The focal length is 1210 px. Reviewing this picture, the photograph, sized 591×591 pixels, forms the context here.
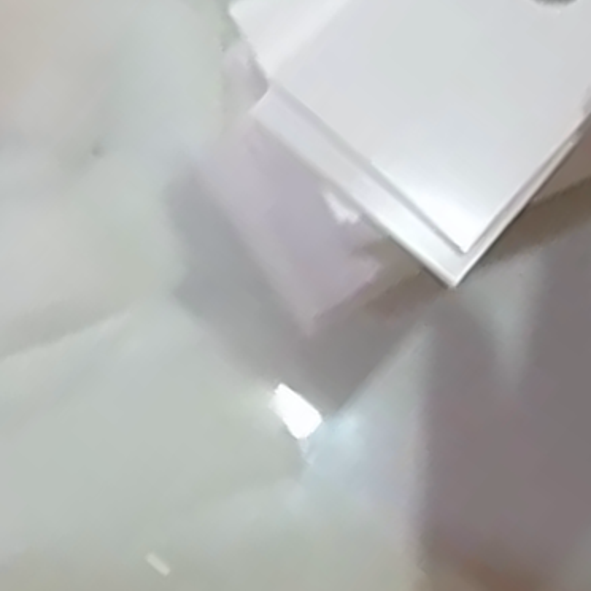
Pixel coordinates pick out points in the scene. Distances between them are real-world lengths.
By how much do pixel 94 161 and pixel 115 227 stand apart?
0.062 ft

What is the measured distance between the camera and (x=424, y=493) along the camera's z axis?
31.8cm

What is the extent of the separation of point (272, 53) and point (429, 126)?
0.113 feet

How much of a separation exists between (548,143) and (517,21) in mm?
28

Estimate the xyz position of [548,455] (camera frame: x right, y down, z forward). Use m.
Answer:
(0.066, 0.041, 0.325)

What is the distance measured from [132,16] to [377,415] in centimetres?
12.7

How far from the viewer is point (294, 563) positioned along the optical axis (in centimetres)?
30.7

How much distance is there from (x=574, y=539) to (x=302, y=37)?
0.15m

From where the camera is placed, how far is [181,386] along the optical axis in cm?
31.6

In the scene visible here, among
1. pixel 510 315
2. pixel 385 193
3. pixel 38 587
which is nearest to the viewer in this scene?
pixel 385 193

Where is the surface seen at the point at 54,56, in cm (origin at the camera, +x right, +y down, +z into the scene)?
(-6.4, -6.4, 31.8)

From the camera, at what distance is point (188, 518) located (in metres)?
0.31

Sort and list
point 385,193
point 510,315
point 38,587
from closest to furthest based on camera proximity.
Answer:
point 385,193, point 38,587, point 510,315

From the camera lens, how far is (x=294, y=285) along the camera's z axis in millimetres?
296

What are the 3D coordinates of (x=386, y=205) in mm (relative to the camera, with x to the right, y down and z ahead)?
(18, -17, 238)

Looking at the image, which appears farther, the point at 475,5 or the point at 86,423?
the point at 86,423

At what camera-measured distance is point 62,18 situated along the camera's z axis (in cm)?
31.9

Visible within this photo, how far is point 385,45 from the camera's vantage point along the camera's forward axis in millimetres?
244

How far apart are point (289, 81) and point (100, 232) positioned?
9.7 cm

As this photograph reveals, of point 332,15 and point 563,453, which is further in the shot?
point 563,453

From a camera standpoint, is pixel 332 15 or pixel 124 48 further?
pixel 124 48

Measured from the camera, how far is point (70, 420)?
1.016ft

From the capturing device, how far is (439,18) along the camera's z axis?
0.25m
